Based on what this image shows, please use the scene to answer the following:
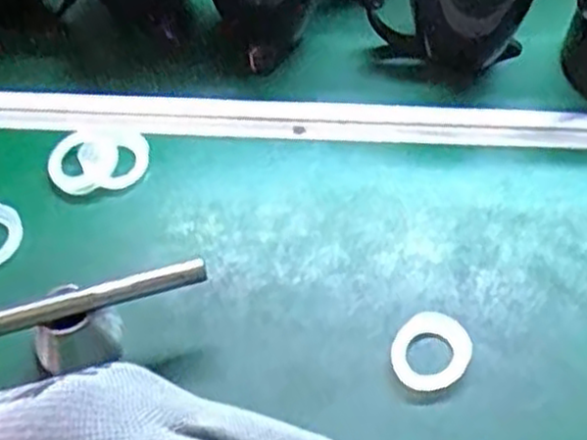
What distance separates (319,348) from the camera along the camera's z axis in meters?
0.61

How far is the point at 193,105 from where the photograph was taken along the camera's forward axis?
72.5 cm

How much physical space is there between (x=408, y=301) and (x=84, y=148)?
30.6 centimetres

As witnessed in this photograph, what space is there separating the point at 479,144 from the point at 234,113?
0.23 metres

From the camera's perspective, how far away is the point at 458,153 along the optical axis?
706mm

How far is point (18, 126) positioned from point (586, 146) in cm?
52.6

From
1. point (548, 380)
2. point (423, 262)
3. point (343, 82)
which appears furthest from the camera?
point (343, 82)

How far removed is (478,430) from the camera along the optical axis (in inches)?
22.21

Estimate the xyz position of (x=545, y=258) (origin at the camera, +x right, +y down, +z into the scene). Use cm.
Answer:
(21.3, 3.3, 64.1)

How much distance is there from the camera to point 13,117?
2.354 ft

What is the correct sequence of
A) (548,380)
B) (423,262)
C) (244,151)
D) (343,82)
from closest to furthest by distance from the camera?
(548,380), (423,262), (244,151), (343,82)

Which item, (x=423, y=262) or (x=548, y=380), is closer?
(x=548, y=380)

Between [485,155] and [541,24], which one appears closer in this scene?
[485,155]

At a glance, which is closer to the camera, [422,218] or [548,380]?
[548,380]

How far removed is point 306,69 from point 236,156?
0.487ft

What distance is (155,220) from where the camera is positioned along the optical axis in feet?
2.16

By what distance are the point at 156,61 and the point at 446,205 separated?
13.55 inches

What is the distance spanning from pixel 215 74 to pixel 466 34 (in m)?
0.26

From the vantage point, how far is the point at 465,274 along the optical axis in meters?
0.63

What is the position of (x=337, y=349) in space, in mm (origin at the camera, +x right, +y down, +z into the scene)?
(35, 100, 604)

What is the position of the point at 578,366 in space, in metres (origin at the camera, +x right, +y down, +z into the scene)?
(0.219, 0.113, 0.584)

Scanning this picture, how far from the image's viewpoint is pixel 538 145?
2.344 ft

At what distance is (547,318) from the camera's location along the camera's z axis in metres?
0.61
